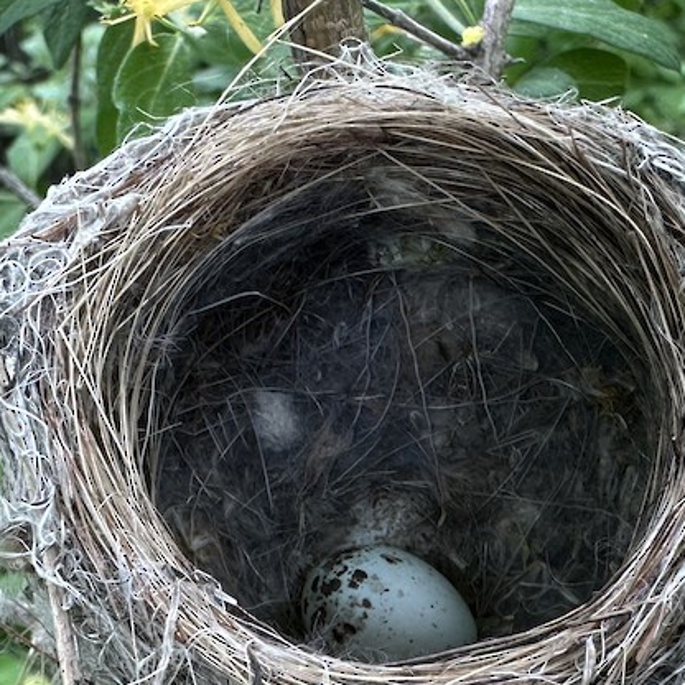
Can I get the width of the nest cup interior seen at <410, 382>? Roughly is fine. Spell it out. Fifty-five millimetres
In the real world, how long is the white egg seen at <384, 605>? Roughly is fine. Spell it out. Eighteen millimetres
What's the spatial distance between the nest cup interior seen at <410, 382> and the white egg seen at <384, 605>? Roughly is fine. Spell it out. Twenty-eight millimetres
